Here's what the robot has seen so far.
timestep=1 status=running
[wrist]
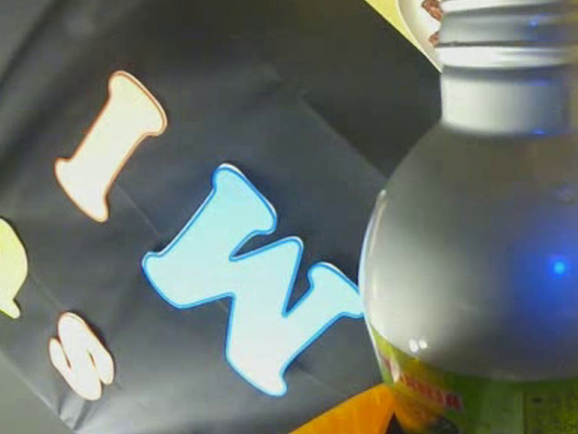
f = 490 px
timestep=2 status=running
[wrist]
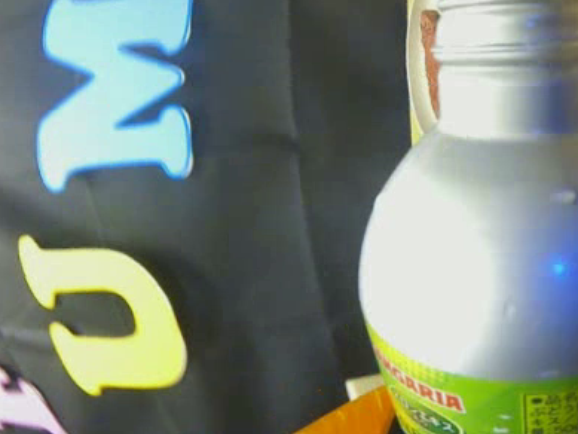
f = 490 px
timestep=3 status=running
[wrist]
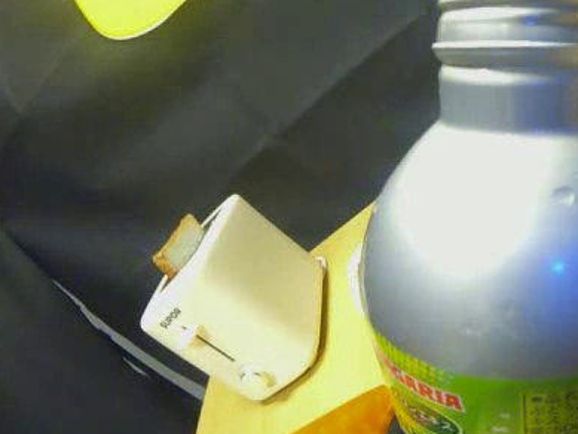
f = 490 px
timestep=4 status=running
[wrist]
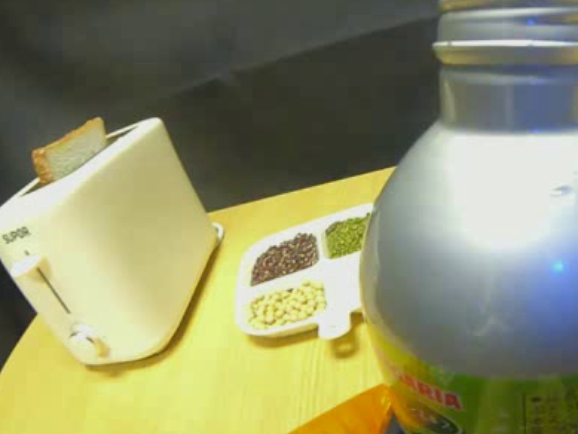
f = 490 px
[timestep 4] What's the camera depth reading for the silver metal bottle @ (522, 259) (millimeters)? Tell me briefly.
About 65 mm.
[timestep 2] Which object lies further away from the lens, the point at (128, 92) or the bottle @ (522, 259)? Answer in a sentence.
That would be the point at (128, 92).
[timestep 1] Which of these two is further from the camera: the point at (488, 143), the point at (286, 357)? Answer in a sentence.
The point at (286, 357), it's more distant.
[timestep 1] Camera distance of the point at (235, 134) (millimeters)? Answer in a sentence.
That's 839 mm.
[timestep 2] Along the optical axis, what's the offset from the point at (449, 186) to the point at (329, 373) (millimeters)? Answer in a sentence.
The gap is 757 mm.
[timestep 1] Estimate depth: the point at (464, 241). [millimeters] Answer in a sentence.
I'd say 71 mm.
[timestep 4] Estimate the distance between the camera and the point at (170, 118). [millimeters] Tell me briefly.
Around 658 mm.
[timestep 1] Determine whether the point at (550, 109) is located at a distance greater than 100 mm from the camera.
no
